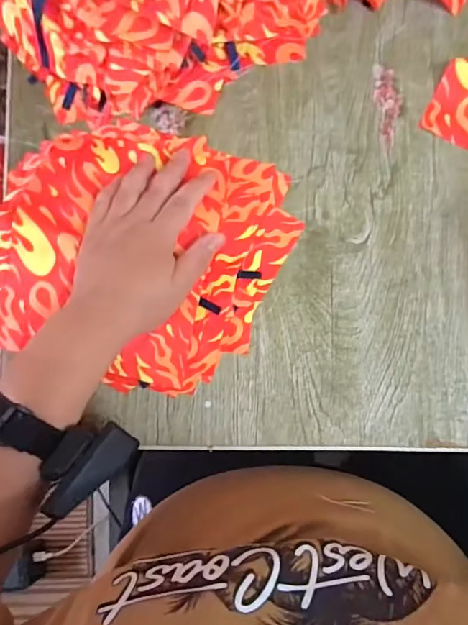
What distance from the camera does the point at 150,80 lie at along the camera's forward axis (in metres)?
0.41

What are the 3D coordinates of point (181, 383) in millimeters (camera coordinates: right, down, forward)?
(-38, 60, 379)

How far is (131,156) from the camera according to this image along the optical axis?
40.4 cm

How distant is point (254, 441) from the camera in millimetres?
365

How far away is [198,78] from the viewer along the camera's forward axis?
0.41m

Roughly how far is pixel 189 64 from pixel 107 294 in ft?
0.70

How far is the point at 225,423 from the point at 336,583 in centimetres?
15.7

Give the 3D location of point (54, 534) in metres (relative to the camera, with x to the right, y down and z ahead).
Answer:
(-0.266, 0.345, 0.734)

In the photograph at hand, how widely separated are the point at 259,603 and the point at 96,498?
53.3 centimetres

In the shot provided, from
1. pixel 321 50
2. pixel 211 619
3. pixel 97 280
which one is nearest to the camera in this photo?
pixel 211 619

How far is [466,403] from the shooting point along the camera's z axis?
1.112ft

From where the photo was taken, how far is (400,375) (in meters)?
0.35

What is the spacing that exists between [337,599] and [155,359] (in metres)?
0.22

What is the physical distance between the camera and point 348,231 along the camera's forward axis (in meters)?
0.38

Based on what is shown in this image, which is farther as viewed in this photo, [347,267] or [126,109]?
[126,109]

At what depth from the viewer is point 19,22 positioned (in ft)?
1.41

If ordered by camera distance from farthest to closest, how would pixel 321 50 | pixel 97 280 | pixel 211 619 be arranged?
pixel 321 50
pixel 97 280
pixel 211 619

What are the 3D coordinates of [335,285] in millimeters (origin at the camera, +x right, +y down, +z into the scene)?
(84, -18, 370)

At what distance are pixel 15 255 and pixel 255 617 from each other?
311 millimetres

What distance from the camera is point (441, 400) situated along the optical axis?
343mm

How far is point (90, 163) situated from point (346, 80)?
219 millimetres
